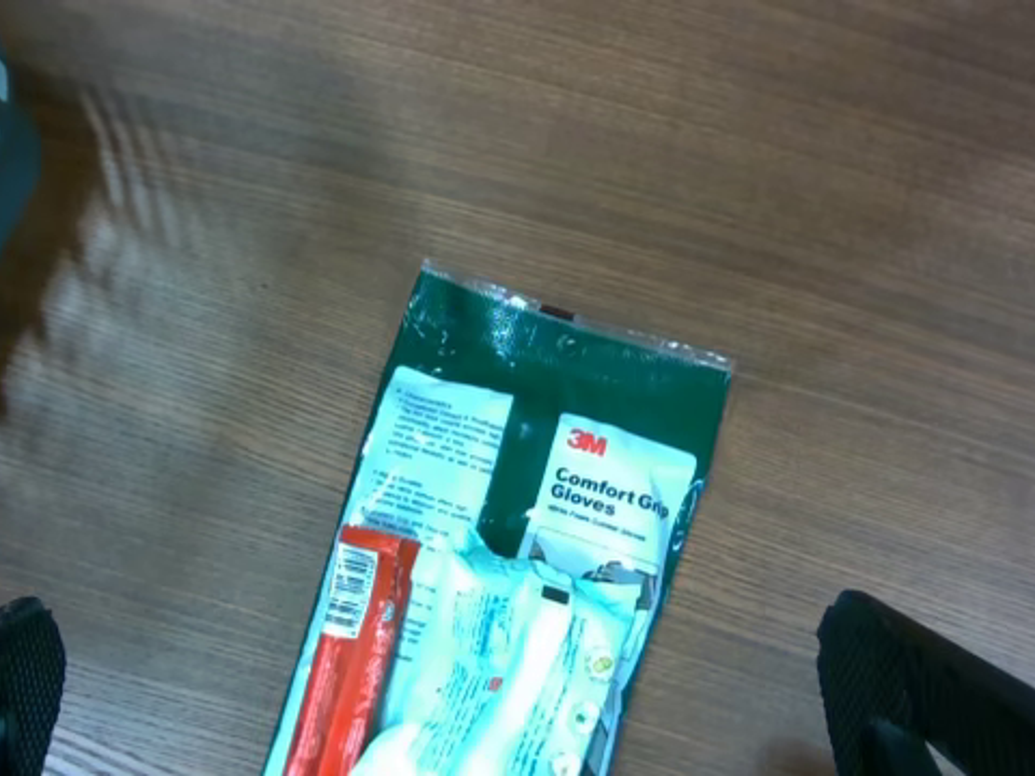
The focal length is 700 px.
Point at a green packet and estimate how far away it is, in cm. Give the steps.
Pixel: (533, 462)
Edges: (347, 502), (662, 600)
Size in pixels = sqrt((662 - 347)^2 + (600 - 502)^2) = 330 px
True size ≈ 13.5 cm
Distance = focal length * true size / size in pixels = 700 * 13.5 / 330 = 28.6 cm
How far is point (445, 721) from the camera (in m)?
0.249
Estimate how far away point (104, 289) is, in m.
0.305
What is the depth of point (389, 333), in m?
0.306
